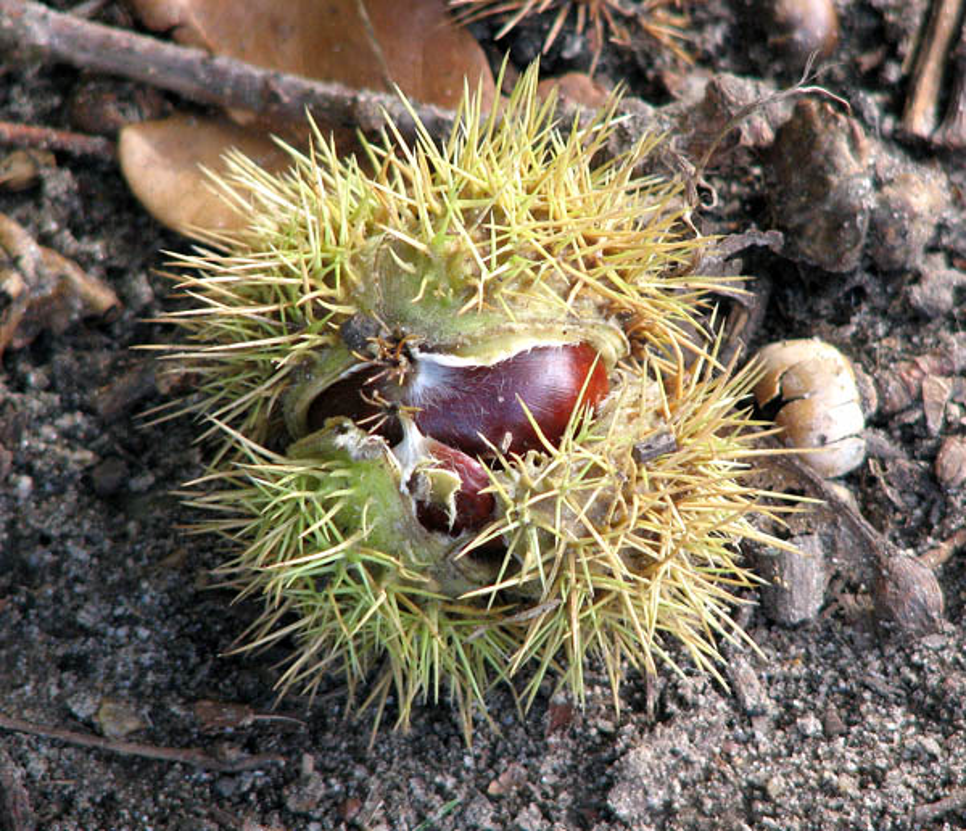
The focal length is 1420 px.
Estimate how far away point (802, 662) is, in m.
0.178
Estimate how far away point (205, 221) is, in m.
0.186
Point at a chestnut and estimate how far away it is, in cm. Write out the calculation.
Position in the image: (472, 398)
Edge pixels: (311, 408), (607, 388)
Apparent size = sqrt((607 - 311)^2 + (408 - 388)^2) = 297 px
Actual size: about 3.2 cm
Distance from the camera = focal length * actual size / apparent size = 1420 * 3.2 / 297 = 15.3 cm
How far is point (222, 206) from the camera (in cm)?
18.6
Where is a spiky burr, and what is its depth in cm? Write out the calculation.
Position in the image: (472, 413)
Edge pixels: (322, 137), (612, 683)
Apparent size = sqrt((612 - 322)^2 + (683 - 137)^2) = 618 px
Actual size: about 6.7 cm
Distance from the camera = focal length * actual size / apparent size = 1420 * 6.7 / 618 = 15.4 cm
